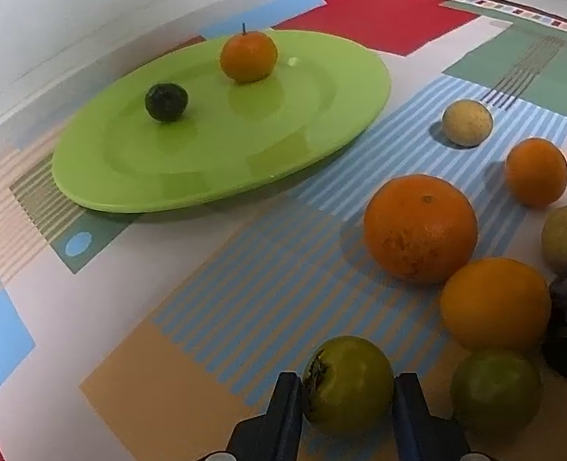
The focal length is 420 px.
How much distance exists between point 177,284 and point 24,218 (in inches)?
5.63

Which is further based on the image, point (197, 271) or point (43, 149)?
point (43, 149)

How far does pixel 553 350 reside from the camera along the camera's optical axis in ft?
0.358

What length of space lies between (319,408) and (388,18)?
0.394m

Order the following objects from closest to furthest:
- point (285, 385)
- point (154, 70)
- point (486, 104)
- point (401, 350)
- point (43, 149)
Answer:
point (285, 385), point (401, 350), point (486, 104), point (43, 149), point (154, 70)

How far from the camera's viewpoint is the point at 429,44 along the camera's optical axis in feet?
1.059

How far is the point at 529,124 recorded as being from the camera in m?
0.221

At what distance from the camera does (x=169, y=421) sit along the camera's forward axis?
5.16 inches

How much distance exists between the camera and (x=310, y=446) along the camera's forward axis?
0.386 feet

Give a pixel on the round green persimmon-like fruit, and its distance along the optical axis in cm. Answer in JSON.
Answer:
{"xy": [349, 384], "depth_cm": 10.5}

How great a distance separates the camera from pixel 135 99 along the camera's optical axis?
0.292m

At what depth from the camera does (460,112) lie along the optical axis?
19.8cm

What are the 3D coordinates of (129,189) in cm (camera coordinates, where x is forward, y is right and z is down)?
(20.4, -7.9, -2.2)

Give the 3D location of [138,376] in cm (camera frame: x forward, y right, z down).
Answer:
(14.6, -5.7, 5.3)

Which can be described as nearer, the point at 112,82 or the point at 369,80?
the point at 369,80

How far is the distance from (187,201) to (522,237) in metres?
0.148

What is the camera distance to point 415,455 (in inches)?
3.05

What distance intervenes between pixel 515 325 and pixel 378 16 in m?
0.373
